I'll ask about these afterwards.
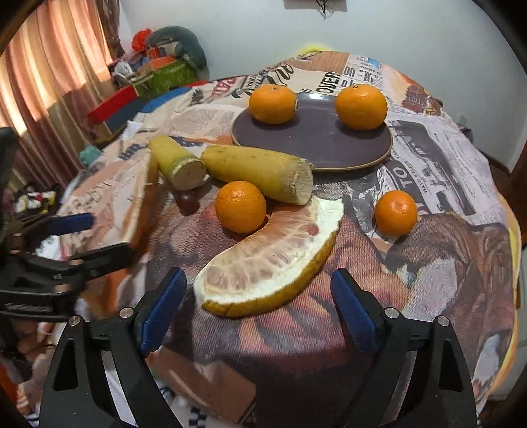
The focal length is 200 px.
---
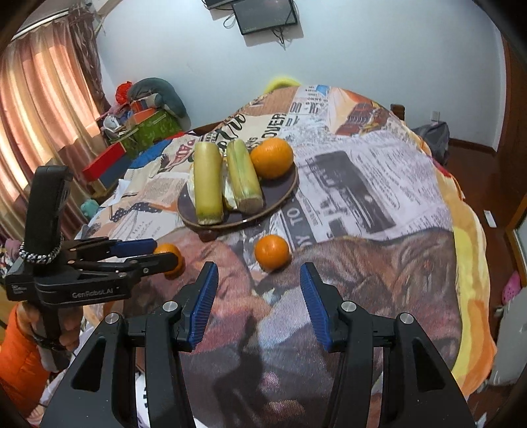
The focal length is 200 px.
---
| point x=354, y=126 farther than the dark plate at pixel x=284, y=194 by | 0.14 m |
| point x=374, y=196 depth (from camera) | 0.24 m |
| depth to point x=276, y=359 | 0.13 m |
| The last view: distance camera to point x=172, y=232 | 0.28 m |
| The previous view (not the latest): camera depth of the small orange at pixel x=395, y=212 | 0.12 m |
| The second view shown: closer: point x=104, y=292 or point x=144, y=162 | point x=104, y=292 |
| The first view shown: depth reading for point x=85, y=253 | 0.09 m |
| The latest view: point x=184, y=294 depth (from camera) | 0.09 m |
